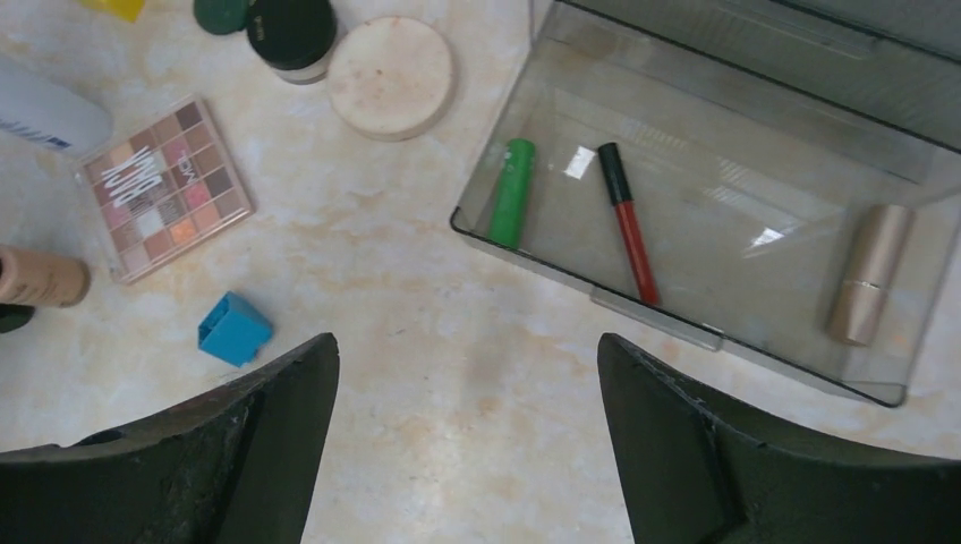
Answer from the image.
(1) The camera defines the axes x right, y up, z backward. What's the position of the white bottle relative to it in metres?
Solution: -0.286, 0.105, -0.320
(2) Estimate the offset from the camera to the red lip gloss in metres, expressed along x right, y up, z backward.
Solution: 0.079, 0.065, -0.296
